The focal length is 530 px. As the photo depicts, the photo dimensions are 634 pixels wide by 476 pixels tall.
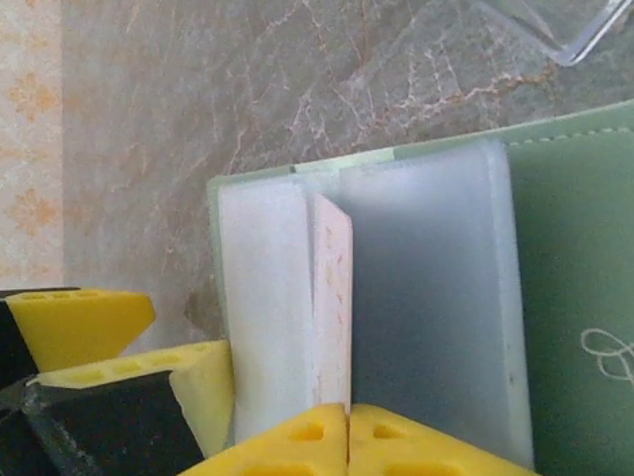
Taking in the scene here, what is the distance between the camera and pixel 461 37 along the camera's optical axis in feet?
0.339

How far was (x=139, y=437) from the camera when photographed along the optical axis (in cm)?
15.1

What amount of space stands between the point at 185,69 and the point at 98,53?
0.246 meters

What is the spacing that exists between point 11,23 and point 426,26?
28.15 inches

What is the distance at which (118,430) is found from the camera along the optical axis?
14.8 centimetres

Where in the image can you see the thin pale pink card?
[330, 303]

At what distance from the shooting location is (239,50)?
198 millimetres

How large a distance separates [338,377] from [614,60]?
0.072 m

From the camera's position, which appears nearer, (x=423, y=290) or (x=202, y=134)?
(x=423, y=290)

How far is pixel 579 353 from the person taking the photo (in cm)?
8.1

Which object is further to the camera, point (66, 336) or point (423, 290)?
point (66, 336)

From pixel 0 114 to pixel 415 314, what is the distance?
0.703 meters

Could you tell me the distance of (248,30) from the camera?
191 mm

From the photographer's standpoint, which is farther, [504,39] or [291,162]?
[291,162]

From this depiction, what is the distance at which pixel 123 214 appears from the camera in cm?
37.1

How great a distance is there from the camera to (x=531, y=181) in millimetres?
88

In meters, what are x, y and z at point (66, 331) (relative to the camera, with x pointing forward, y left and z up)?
(0.251, 0.115, -0.043)

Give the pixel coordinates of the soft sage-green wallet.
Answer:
(587, 248)

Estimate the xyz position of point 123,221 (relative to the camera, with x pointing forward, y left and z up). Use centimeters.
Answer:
(37.1, 13.2, 1.2)
